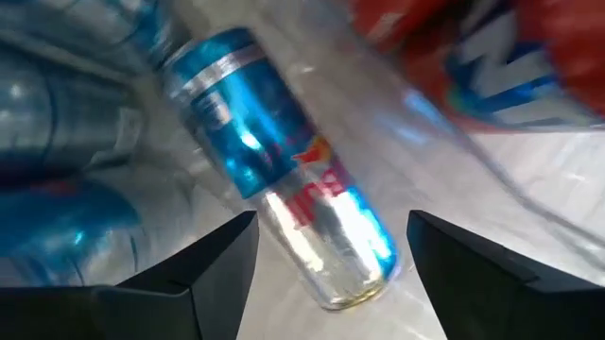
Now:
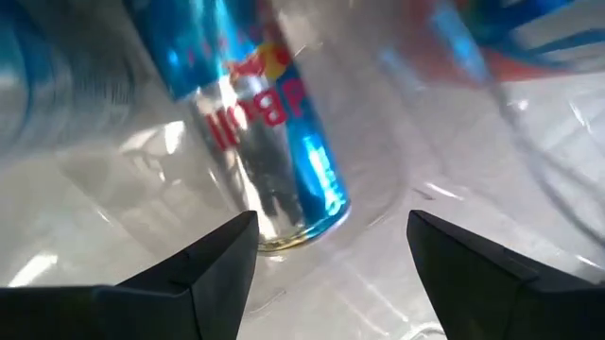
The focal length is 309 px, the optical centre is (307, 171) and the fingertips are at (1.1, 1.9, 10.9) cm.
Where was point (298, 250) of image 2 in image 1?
[362, 307]
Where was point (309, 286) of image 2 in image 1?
[368, 338]
